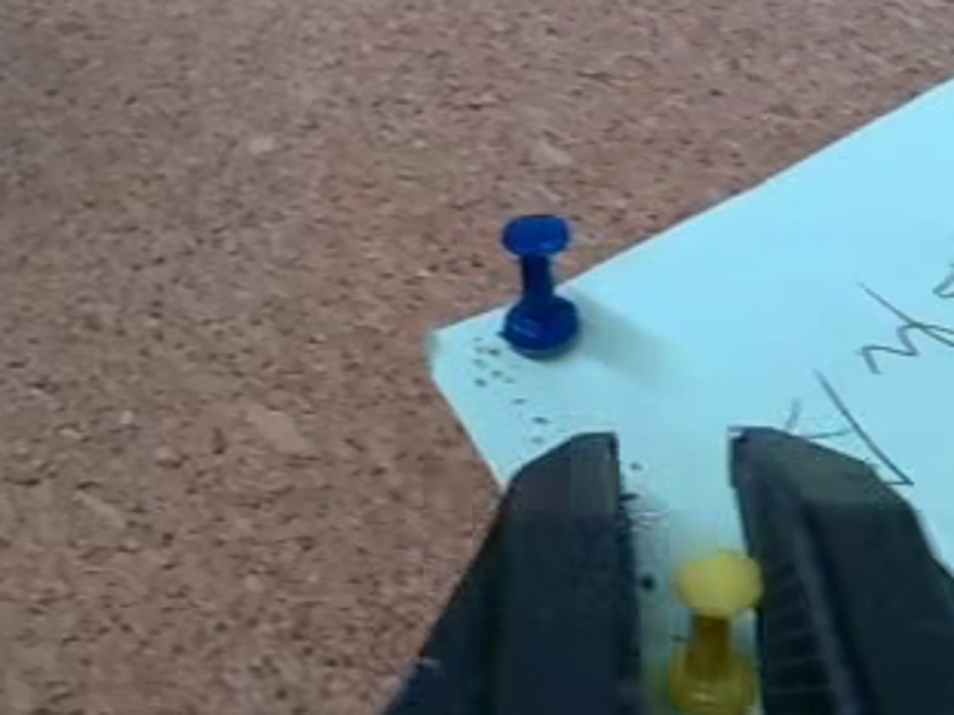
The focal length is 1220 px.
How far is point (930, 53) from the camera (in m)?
0.156
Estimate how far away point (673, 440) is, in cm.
11.3
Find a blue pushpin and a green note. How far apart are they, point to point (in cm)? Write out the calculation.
Blue pushpin: pixel (538, 286), depth ≈ 11.7 cm
Green note: pixel (943, 348), depth ≈ 11.7 cm
Difference in the image plane ≈ 4.0 cm
Depth difference = 11.7 - 11.7 = 0.0 cm
Straight-line distance = √(difference in the image plane² + depth difference²) = √(4.0² + 0.0²) = 4.0 cm
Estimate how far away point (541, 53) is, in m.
0.159
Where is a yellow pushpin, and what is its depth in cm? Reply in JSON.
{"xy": [710, 633], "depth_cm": 9.2}
